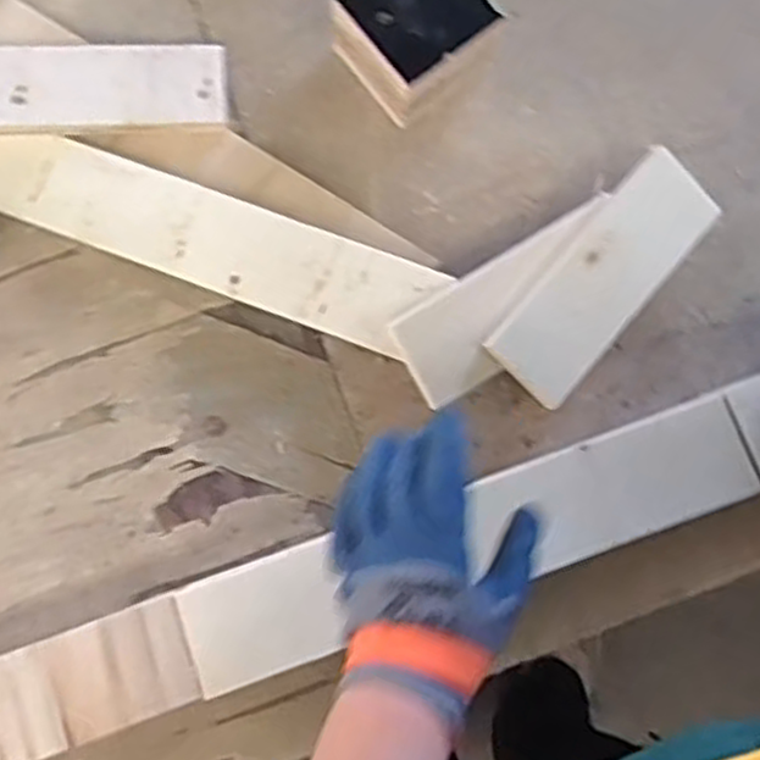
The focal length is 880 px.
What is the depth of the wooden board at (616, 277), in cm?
64.8
